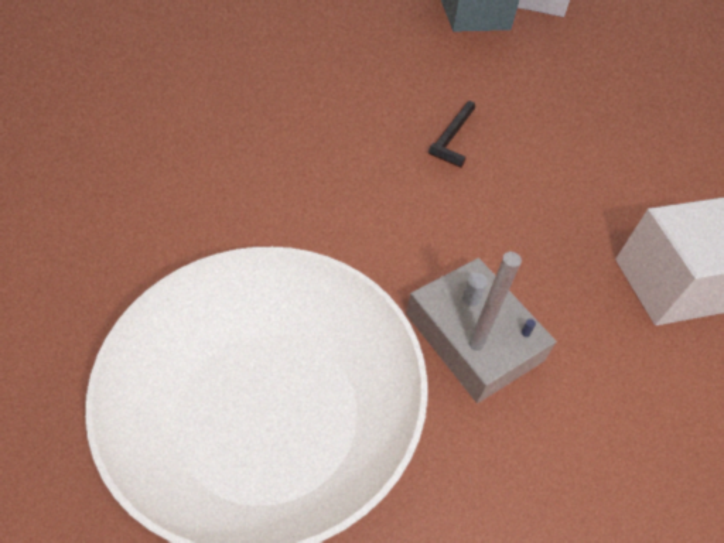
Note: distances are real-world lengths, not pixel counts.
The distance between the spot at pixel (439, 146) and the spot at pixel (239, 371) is 19.8 cm.
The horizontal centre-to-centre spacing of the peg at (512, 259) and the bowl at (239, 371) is 10.4 cm.
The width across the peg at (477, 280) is 1.0 cm.
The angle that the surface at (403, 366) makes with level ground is 62 deg.
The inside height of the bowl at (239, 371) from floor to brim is 3.7 cm.
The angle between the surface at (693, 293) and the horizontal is 90 deg.
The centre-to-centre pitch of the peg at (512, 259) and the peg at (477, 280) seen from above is 2.7 cm.
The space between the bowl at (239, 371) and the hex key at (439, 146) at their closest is 13.8 cm.
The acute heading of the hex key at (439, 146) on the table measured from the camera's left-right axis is 60 deg.
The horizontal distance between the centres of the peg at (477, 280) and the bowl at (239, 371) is 11.5 cm.
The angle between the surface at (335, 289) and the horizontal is 61 deg.
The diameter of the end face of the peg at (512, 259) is 0.7 cm.
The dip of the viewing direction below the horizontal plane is 53 deg.
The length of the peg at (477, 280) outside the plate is 1.6 cm.
